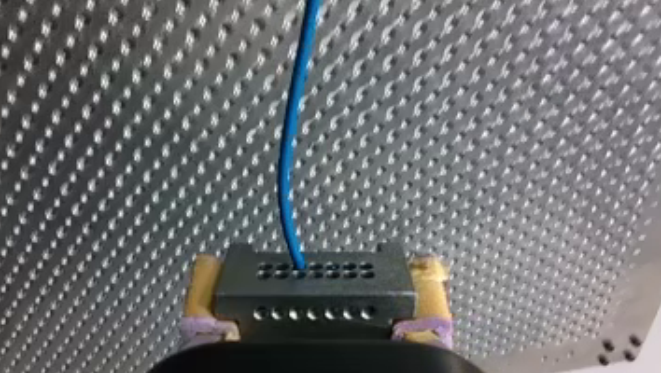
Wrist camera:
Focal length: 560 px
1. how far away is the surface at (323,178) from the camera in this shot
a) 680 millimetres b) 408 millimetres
b
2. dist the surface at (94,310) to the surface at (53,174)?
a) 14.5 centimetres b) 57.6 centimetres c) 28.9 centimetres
a
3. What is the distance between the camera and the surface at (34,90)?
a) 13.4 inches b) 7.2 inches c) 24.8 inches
a
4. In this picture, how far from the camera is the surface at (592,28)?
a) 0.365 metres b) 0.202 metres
a
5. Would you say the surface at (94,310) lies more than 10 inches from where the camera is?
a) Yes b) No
a
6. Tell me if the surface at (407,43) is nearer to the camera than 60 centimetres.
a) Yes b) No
a
